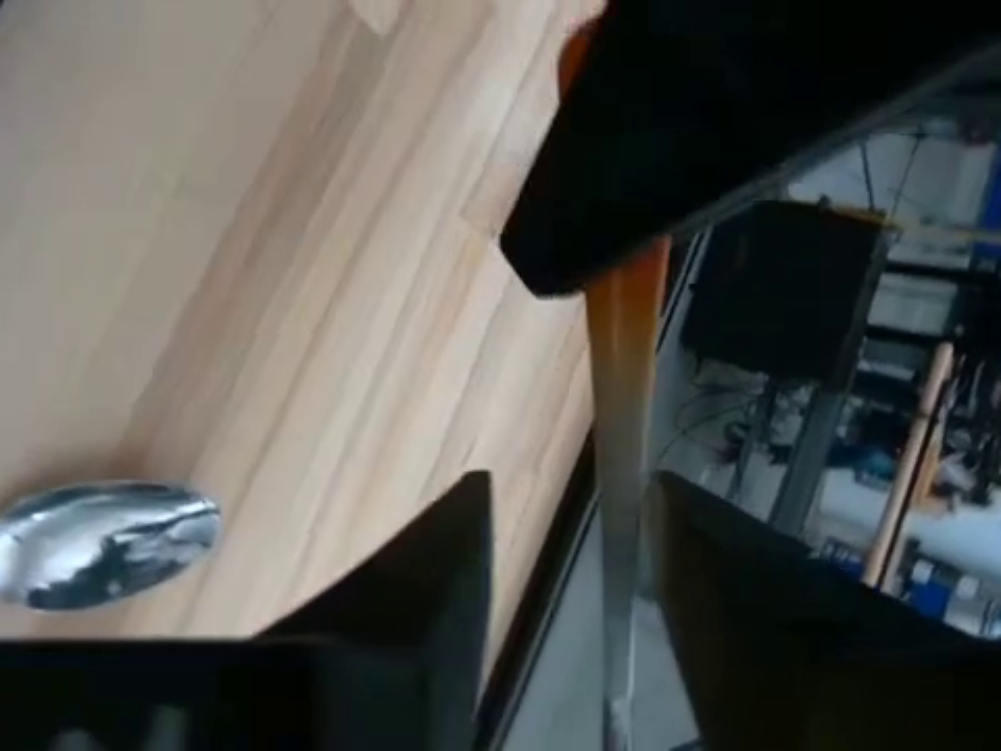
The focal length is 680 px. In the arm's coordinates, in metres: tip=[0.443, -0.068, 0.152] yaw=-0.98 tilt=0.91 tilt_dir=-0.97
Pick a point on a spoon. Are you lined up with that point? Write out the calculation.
Spoon: pixel (94, 541)
Where the gripper would land if lowered vertically: (130, 330)
Error right in the picture ≈ -0.026 m
Error up in the picture ≈ -0.055 m
Picture right, in the arm's axes = (cos(yaw), sin(yaw)) = (cos(-0.98), sin(-0.98)) = (0.557, -0.830)
Picture up, in the arm's axes = (-sin(yaw), cos(yaw)) = (0.830, 0.557)
Move = error right · picture right + error up · picture up = -0.026 · (0.557, -0.830) + (-0.055) · (0.830, 0.557) = (-0.060, -0.009) m
New position = tip + move = (0.443, -0.068) + (-0.060, -0.009) = (0.383, -0.077) m
Length of the move = √((-0.060)² + (-0.009)²) = 0.061 m
Lined up (within 0.02 m)? 0.061 ≥ 0.02, so no
